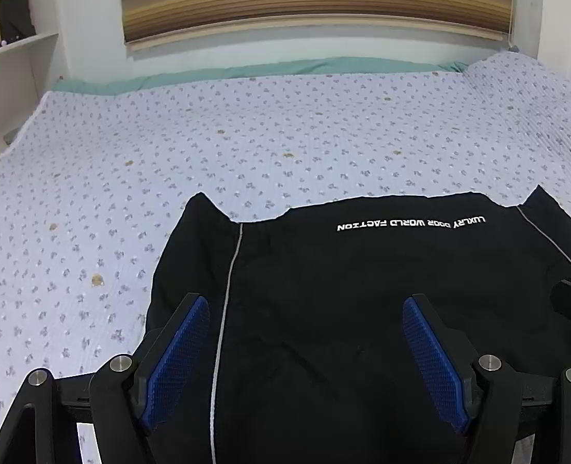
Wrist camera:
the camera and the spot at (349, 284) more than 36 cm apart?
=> no
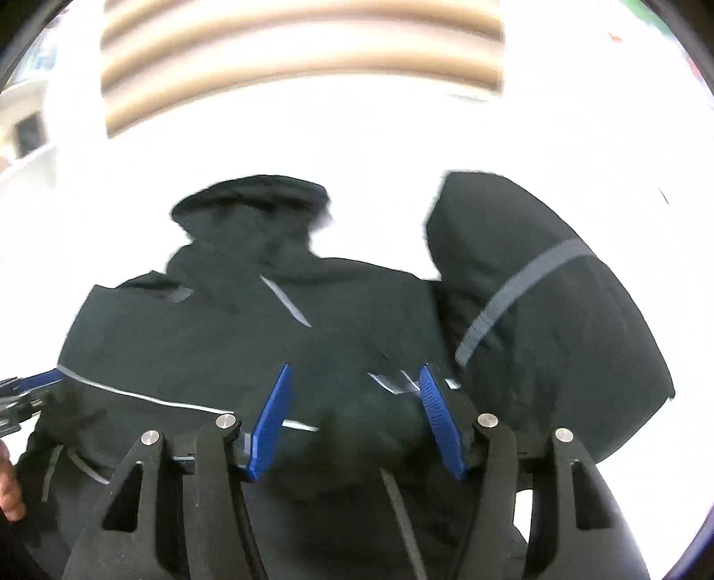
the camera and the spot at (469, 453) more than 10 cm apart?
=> no
